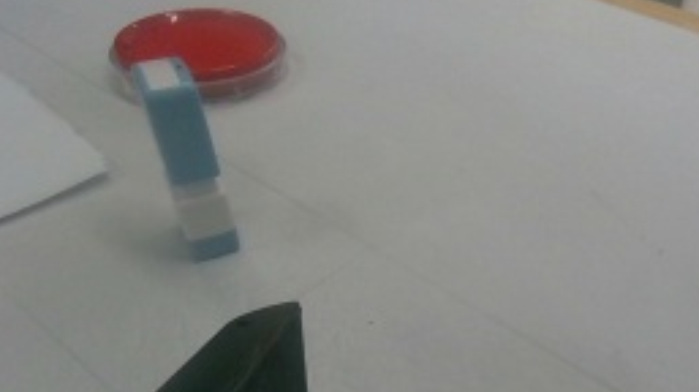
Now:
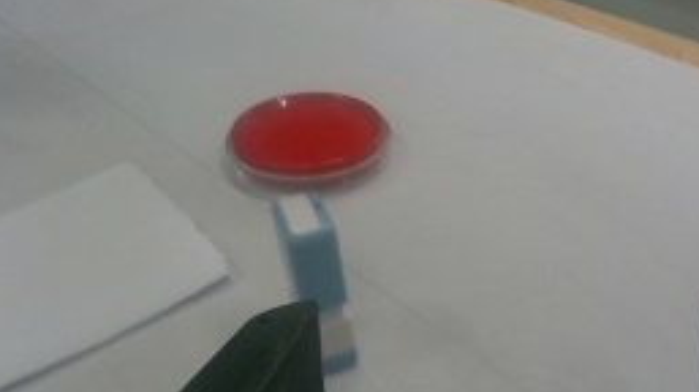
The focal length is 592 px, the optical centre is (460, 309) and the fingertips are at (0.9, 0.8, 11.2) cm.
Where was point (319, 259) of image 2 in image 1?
[180, 121]
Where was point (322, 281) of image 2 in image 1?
[186, 147]
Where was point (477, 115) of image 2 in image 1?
[379, 36]
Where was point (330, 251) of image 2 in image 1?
[194, 114]
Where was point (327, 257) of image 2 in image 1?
[191, 120]
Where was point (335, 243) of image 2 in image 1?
[200, 107]
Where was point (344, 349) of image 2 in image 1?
[220, 229]
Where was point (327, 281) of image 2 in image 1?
[194, 149]
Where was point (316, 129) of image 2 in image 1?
[206, 41]
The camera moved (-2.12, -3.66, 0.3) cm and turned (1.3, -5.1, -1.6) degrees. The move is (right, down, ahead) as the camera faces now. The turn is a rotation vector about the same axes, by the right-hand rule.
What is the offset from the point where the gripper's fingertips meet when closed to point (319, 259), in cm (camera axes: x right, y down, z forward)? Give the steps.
In image 1: (180, 121)
Lens distortion: small
Without the rotation = (180, 121) rotated by (-1.3, 5.1, 1.6) degrees = (249, 136)
Shift in y = 136 - 259 = -123 px
Pixels from centre = 136 - 309 = -173 px
Depth = (focal length · move down - pixels from centre · move ahead) / shift = (592 · (-3.66) - (-173) · 0.3) / (-123) = (-2166.72 - (-51.9)) / (-123) = -2114.82 / (-123) = 17.2 cm
Right of the camera = (x - centre x) · depth / focal length = (319 - 460) · 17.2 / 592 = -4.1 cm
Down from the camera = (y - centre y) · depth / focal length = (259 - 309) · 17.2 / 592 = -1.5 cm
From the fingertips = (right, down, depth) - fingertips = (-4.1, -1.5, 17.2) - (0.9, 0.8, 11.2) = (-5.0, -2.3, 6.0) cm
Would closing now pinch that exact spot? no
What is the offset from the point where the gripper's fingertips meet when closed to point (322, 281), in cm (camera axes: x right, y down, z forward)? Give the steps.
In image 1: (186, 147)
Lens distortion: small
Without the rotation = (186, 147) rotated by (-1.3, 5.1, 1.6) degrees = (253, 160)
Shift in y = 160 - 281 = -121 px
Pixels from centre = 160 - 309 = -149 px
Depth = (focal length · move down - pixels from centre · move ahead) / shift = (592 · (-3.66) - (-149) · 0.3) / (-121) = (-2166.72 - (-44.7)) / (-121) = -2122.02 / (-121) = 17.5 cm
Right of the camera = (x - centre x) · depth / focal length = (322 - 460) · 17.5 / 592 = -4.1 cm
Down from the camera = (y - centre y) · depth / focal length = (281 - 309) · 17.5 / 592 = -0.8 cm
From the fingertips = (right, down, depth) - fingertips = (-4.1, -0.8, 17.5) - (0.9, 0.8, 11.2) = (-5.0, -1.6, 6.3) cm
Would closing now pinch that exact spot? no
